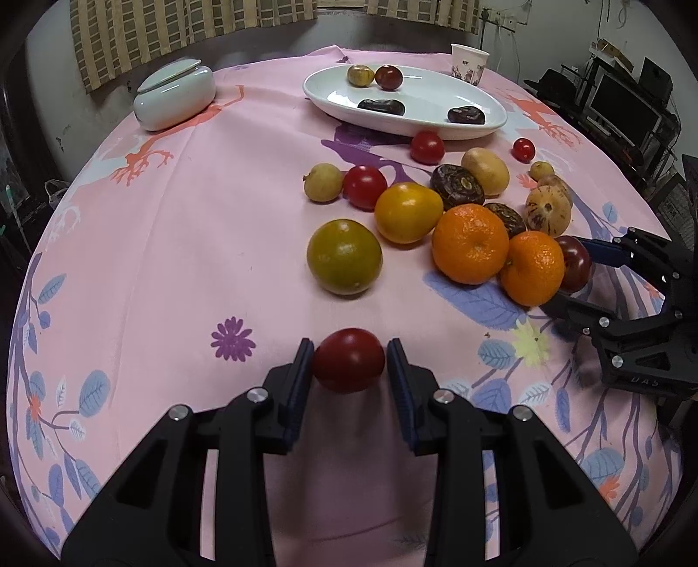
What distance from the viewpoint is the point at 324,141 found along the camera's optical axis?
210mm

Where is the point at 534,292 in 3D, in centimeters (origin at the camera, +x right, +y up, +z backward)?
(10.5, -0.9, -12.6)

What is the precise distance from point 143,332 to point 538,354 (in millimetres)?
243

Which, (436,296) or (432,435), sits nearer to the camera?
(432,435)

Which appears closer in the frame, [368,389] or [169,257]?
[368,389]

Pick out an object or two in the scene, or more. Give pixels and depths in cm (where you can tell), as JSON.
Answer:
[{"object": "long white oval ceramic dish", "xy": [436, 120]}, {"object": "pink patterned tablecloth", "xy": [196, 227], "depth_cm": 17.2}, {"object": "small round red tomato", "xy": [349, 365], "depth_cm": 10.1}]

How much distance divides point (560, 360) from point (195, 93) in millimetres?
493

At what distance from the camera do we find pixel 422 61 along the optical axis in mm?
427

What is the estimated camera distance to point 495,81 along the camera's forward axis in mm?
414

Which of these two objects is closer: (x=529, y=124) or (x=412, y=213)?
(x=412, y=213)

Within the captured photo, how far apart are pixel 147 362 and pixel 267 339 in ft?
0.257

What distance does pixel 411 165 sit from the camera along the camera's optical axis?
0.704ft

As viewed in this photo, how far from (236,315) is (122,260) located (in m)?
0.119

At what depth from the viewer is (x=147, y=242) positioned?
0.163 m

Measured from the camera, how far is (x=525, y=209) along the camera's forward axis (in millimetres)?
178

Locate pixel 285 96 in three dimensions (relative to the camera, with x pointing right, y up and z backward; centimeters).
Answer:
(-8.5, 24.2, -29.4)

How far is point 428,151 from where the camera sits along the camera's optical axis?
8.07 inches

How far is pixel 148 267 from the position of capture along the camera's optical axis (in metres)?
0.152
